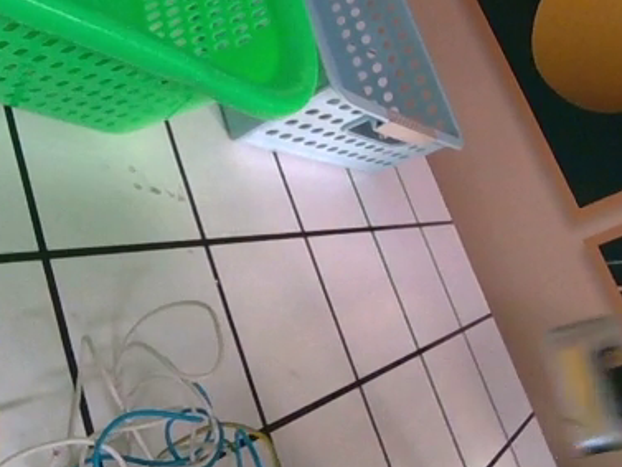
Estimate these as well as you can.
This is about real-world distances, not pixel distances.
the point at (540, 56) distance from the point at (499, 119): 8 cm.
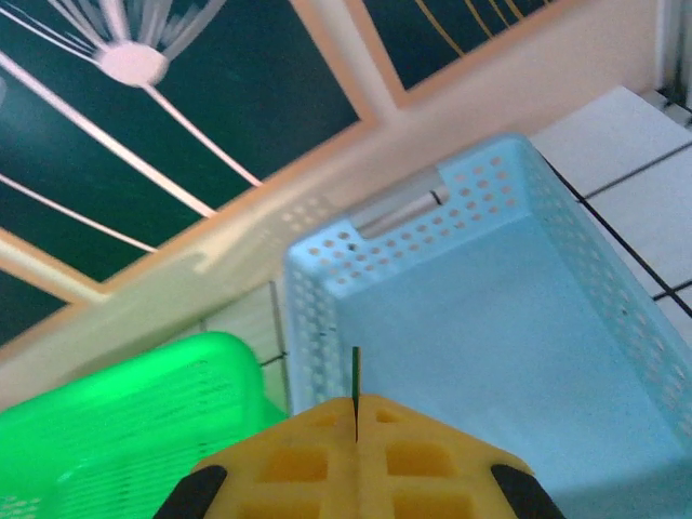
the point at (533, 150) distance from the point at (483, 468): 28 cm.
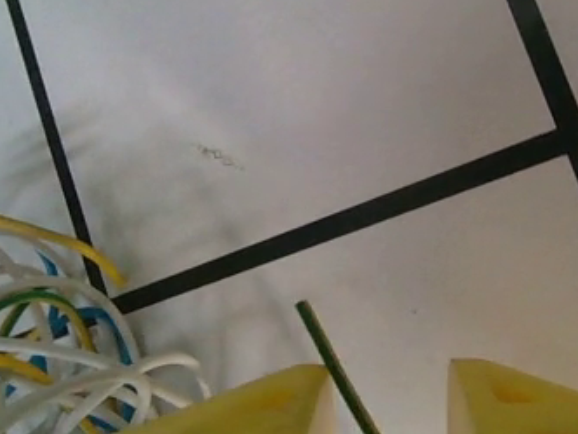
the point at (251, 68) distance from the point at (9, 169): 7 cm.
